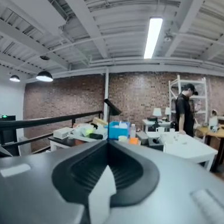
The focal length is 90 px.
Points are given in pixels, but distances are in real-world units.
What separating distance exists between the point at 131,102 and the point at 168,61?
1.813 metres

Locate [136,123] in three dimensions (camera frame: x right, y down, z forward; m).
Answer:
(0.795, 0.383, 2.878)

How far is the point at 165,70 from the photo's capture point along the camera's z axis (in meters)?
2.552

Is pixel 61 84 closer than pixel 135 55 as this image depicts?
No

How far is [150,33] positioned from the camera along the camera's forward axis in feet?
3.451

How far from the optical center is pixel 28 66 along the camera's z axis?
287.9 cm

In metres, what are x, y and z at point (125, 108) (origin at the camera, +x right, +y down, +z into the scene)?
(0.443, -0.104, 2.949)

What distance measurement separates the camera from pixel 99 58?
292.4cm

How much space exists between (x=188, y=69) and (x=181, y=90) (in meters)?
0.868

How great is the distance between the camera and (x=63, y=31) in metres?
1.357

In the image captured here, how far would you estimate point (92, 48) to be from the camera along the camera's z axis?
233.8 cm

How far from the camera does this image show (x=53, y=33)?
3.829ft

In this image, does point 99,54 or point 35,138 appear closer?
point 35,138

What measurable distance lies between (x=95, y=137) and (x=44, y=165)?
0.848 meters

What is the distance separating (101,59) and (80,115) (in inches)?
94.67

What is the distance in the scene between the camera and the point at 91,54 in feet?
8.479

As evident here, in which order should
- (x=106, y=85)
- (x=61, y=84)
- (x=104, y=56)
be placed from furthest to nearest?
(x=61, y=84) > (x=106, y=85) > (x=104, y=56)
